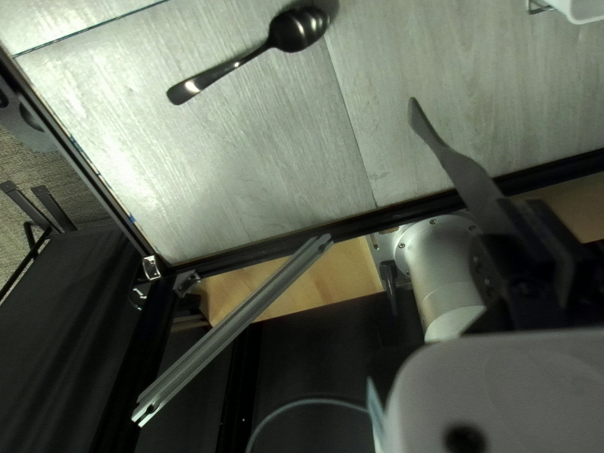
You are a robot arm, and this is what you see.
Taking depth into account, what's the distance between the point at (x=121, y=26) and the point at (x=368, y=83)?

25.6 cm

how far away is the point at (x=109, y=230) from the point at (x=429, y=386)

178.2 cm

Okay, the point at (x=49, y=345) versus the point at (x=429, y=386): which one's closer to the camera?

The point at (x=429, y=386)

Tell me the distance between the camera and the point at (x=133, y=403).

50.2 cm

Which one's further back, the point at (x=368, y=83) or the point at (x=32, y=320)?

The point at (x=32, y=320)

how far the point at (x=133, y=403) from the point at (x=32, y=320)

109.8 cm

